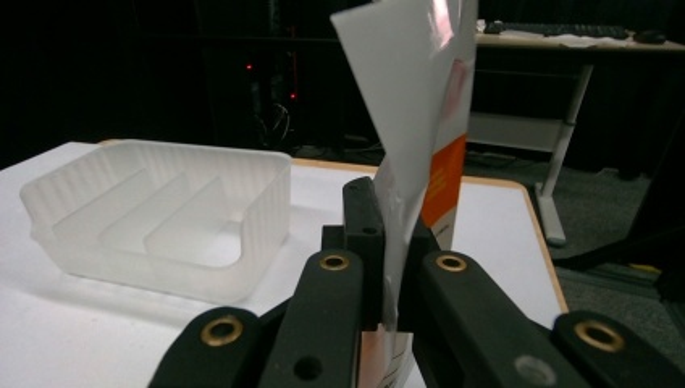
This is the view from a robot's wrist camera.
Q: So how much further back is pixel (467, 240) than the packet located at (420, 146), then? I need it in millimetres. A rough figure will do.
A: 320 millimetres
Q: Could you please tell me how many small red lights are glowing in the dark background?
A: Two red lights.
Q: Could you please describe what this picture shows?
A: A black gripper is holding a white and orange packet over a white table, with a translucent plastic tray to the left and a desk with a keyboard in the background.
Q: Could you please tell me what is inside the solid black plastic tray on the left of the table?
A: The tray on the left is actually translucent white rather than black, and it looks empty.
